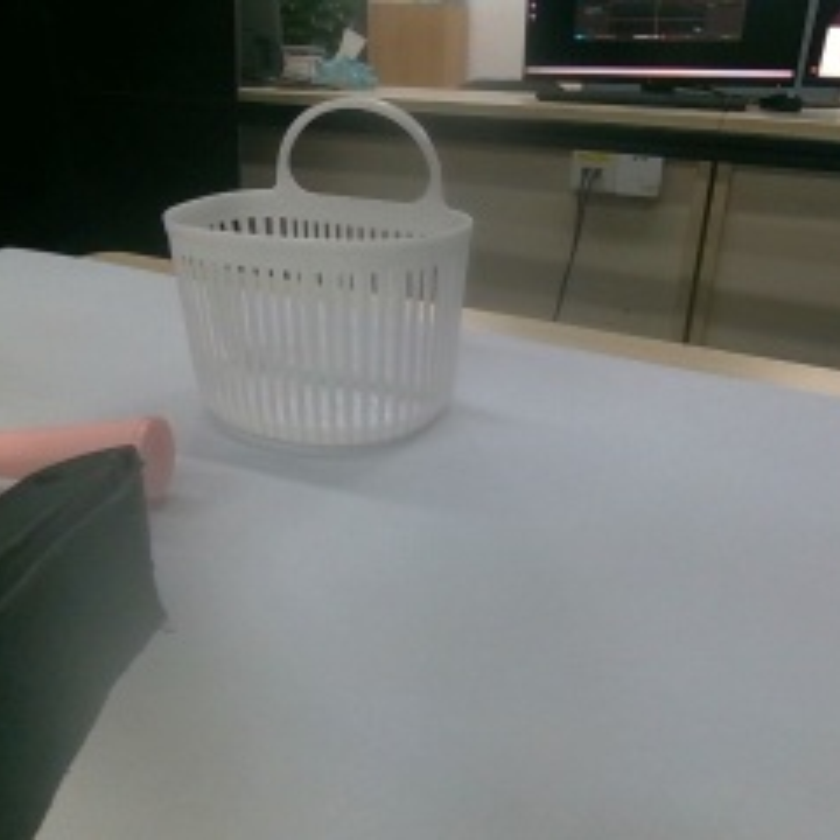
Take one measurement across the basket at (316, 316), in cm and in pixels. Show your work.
Physical span: about 12.7 cm
Edges: (184, 304), (468, 247)
Span in pixels = sqrt((468 - 184)^2 + (304 - 247)^2) = 290 px
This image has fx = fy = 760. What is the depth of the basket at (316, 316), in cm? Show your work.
Distance from the camera = focal length * physical span / span in pixels = 760 * 12.7 / 290 = 33.3 cm
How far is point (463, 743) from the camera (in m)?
0.20
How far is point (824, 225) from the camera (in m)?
1.35
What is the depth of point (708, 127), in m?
1.32
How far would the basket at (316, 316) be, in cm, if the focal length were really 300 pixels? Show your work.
Distance from the camera = focal length * physical span / span in pixels = 300 * 12.7 / 290 = 13.1 cm
